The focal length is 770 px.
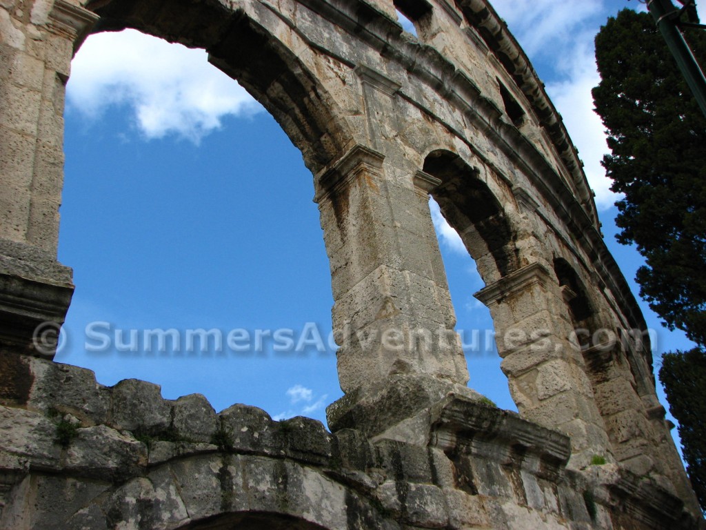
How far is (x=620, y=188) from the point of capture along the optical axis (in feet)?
33.8

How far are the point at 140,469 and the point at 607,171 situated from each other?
8610mm

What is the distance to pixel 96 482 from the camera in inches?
130

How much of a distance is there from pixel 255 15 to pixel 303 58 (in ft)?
1.69

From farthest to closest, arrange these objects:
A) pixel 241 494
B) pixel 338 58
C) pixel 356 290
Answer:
pixel 338 58 → pixel 356 290 → pixel 241 494

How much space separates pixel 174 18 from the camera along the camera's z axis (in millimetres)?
6281

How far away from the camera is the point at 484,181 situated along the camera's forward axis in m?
7.94

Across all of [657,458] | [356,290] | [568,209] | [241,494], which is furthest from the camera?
[568,209]

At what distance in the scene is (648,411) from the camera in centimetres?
948

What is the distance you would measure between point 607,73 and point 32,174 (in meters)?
9.07

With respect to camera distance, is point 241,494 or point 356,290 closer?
point 241,494

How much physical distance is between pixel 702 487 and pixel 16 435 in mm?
8778

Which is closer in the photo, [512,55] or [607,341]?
[607,341]

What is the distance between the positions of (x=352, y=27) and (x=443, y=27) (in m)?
2.57

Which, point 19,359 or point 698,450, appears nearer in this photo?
point 19,359

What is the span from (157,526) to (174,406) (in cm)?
58

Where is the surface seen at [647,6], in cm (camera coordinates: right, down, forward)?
(159, -140, 418)

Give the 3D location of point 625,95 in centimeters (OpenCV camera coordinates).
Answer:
(370, -230, 1048)

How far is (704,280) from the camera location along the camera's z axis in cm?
863

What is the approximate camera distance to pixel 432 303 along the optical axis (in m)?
5.61

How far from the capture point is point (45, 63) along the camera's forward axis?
4.58 meters

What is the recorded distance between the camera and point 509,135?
9.11 metres

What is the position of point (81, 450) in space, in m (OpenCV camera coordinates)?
(-1.16, 0.79, 3.31)
